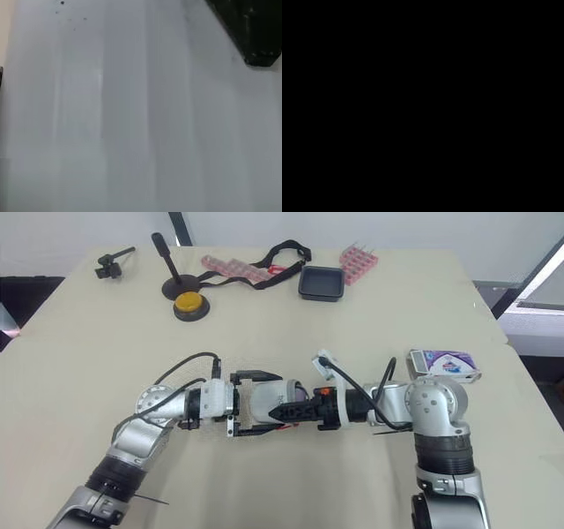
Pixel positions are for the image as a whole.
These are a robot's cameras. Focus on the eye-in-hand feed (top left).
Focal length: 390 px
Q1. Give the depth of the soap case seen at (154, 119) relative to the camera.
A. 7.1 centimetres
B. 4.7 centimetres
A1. A. 7.1 centimetres

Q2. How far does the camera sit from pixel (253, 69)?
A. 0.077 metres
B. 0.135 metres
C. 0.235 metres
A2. A. 0.077 metres

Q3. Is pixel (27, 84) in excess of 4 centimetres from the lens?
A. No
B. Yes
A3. B. Yes

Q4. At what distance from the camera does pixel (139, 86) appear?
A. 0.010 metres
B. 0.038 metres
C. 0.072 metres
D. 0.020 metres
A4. C. 0.072 metres

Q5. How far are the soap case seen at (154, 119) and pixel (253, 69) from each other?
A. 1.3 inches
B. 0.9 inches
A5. B. 0.9 inches

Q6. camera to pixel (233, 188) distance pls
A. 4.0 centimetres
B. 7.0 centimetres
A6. B. 7.0 centimetres

